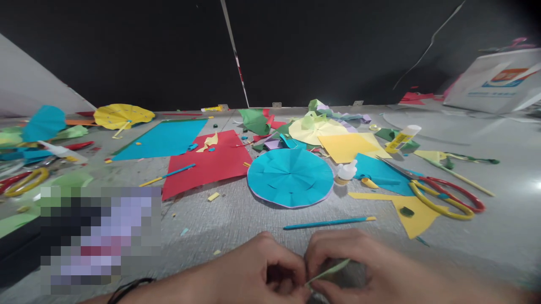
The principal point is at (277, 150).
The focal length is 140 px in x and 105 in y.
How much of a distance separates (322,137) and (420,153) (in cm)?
27.6

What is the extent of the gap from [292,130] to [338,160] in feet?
0.700

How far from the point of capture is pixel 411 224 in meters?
0.236

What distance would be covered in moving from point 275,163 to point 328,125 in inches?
11.91

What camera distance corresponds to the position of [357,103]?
0.743 metres

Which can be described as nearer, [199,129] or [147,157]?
[147,157]

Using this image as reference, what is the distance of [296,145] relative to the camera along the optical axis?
41.9 cm

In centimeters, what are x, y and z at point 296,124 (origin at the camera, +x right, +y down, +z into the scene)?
(7.3, -13.4, 52.7)

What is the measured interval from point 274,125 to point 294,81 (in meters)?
1.675

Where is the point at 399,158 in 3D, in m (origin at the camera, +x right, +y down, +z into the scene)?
(0.341, 0.031, 0.381)

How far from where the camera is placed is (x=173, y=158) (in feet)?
1.326

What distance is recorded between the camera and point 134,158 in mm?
421

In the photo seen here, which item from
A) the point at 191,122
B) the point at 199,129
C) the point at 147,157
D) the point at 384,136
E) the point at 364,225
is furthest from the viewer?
the point at 191,122

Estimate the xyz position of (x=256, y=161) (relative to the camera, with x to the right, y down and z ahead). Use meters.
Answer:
(-0.052, 0.038, 0.346)

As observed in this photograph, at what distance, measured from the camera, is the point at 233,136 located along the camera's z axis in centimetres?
49.0

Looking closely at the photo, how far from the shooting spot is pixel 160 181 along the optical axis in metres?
0.331

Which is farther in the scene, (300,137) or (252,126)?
(252,126)

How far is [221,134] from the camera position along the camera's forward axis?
51.2cm

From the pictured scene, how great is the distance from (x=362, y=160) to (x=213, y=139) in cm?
46.0

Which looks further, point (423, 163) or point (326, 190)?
point (423, 163)

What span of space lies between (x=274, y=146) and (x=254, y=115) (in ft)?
0.838

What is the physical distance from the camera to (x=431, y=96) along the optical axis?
89.0cm

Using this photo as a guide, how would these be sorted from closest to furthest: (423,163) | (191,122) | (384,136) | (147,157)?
(423,163) < (147,157) < (384,136) < (191,122)
